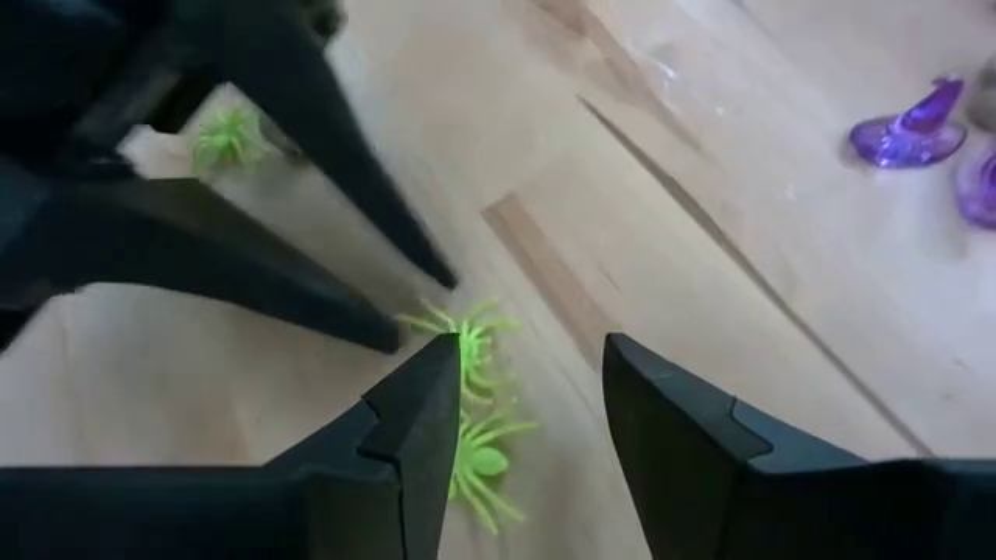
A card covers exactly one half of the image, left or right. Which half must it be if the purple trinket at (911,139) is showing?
Left

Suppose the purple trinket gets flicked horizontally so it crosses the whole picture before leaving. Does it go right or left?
Left

